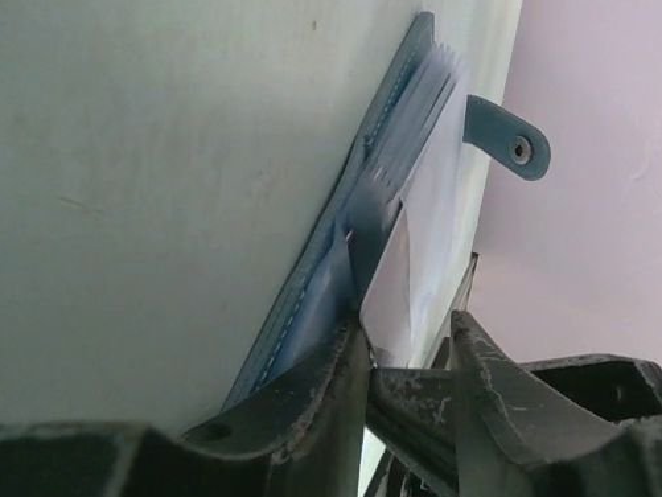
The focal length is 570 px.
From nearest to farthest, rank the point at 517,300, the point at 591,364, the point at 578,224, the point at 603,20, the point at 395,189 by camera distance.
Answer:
the point at 395,189 → the point at 591,364 → the point at 603,20 → the point at 578,224 → the point at 517,300

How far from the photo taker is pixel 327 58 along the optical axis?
10.4cm

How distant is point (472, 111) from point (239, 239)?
133 mm

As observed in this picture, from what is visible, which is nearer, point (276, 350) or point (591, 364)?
point (276, 350)

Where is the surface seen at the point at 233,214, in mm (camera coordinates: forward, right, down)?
(86, -14, -5)

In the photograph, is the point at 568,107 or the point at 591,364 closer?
the point at 591,364

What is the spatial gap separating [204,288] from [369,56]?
70 mm

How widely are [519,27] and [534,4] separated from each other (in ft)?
0.09

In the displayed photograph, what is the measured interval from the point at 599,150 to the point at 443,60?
530 millimetres

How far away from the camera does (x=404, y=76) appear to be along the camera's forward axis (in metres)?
0.15

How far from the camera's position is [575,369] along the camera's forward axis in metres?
0.16

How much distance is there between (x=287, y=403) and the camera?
8.7 cm

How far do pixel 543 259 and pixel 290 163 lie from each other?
2.067 ft

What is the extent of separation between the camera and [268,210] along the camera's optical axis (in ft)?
0.32

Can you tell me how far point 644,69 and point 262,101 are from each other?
625mm

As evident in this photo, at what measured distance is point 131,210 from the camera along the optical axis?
0.212 ft

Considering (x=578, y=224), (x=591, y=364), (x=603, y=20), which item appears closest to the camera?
(x=591, y=364)

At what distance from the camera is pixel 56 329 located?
0.06m

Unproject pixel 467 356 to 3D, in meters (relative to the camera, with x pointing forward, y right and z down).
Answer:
(0.105, 0.026, 0.020)

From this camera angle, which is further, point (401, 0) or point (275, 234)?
point (401, 0)

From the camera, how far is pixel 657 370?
0.515 ft

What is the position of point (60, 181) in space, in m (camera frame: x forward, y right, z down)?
(0.055, -0.024, -0.006)

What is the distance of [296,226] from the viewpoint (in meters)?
0.11
